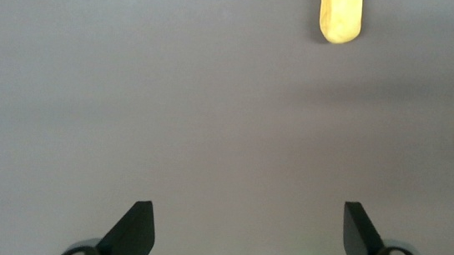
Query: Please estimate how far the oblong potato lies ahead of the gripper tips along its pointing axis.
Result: 11.4 inches
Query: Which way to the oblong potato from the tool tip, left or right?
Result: right
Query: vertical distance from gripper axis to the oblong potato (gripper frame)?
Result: up 6.4 inches
